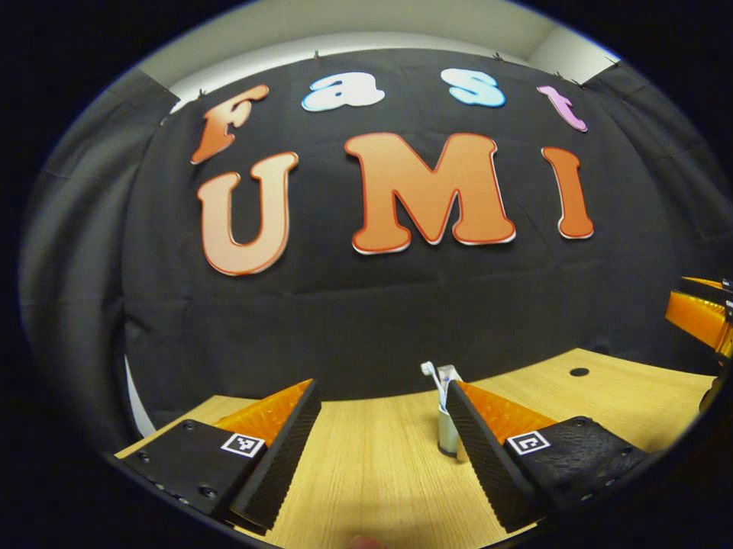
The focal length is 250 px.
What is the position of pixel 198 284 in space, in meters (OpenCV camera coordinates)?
(-0.445, 0.025, 0.537)

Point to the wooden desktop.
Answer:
(376, 473)

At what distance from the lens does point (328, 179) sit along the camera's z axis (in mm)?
509

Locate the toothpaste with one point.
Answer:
[449, 375]

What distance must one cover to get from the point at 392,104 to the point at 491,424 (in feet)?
2.34

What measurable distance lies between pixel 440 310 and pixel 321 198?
15.36 inches

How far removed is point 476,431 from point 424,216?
0.49 meters

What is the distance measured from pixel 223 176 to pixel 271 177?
0.500 ft

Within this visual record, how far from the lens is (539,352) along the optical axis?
0.53 meters

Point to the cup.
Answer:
(447, 438)

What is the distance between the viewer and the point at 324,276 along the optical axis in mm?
526

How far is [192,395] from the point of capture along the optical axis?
1.875 ft

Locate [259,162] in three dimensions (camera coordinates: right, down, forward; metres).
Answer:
(-0.271, -0.321, 0.510)

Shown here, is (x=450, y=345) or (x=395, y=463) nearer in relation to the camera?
(x=395, y=463)

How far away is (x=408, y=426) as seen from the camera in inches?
17.29

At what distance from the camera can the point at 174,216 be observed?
52.5cm

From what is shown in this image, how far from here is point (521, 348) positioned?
52.9cm

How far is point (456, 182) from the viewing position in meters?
0.50
